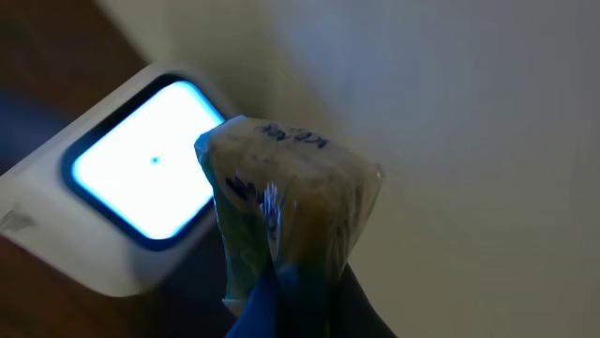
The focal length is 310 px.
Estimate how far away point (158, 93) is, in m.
0.163
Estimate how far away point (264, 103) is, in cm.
23.1
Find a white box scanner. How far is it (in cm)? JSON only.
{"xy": [107, 211], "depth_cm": 15.1}
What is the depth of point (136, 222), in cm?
15.9
